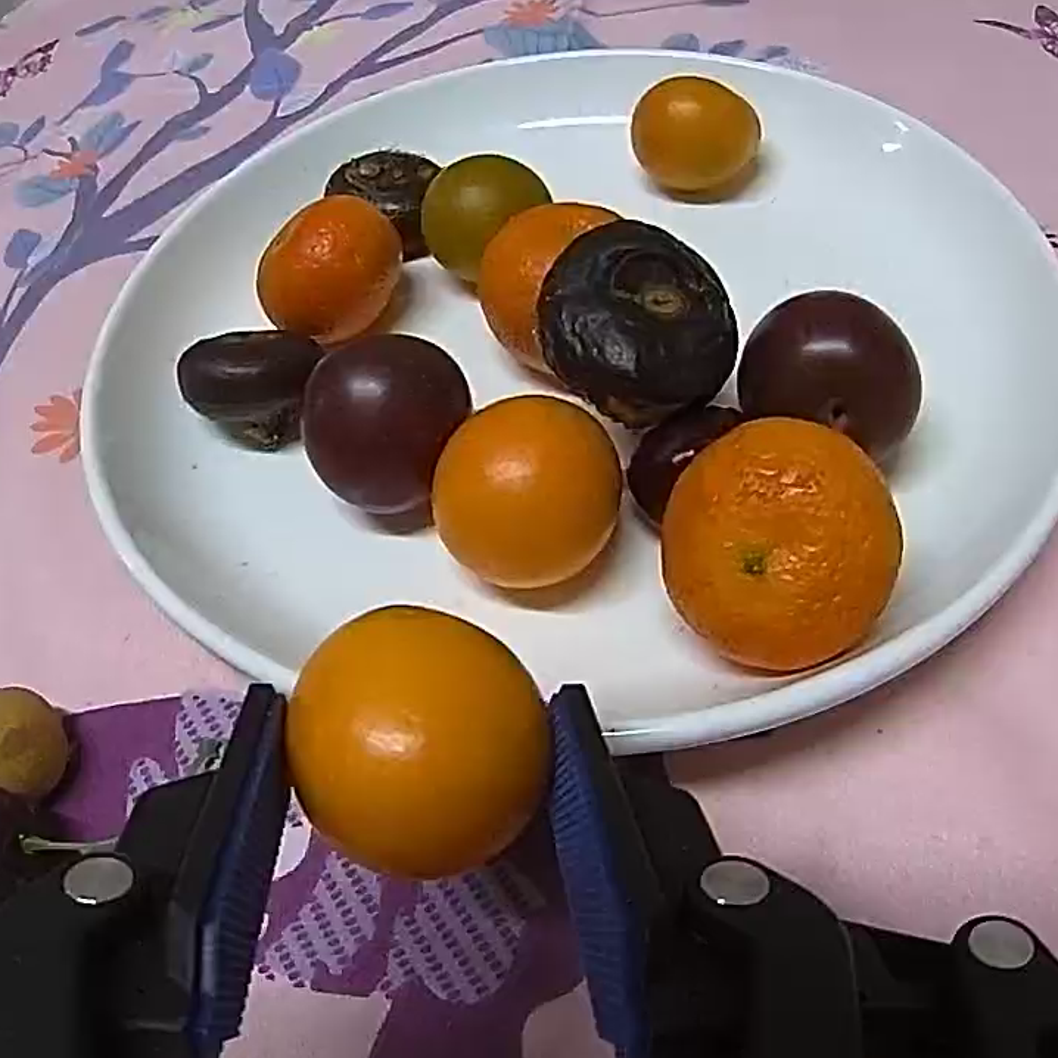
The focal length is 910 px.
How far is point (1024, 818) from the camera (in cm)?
13.5
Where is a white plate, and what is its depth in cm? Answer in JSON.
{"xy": [992, 218], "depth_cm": 20.6}
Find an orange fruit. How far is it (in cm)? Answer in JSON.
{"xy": [417, 738], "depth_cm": 10.8}
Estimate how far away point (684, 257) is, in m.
0.181
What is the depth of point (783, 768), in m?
0.158
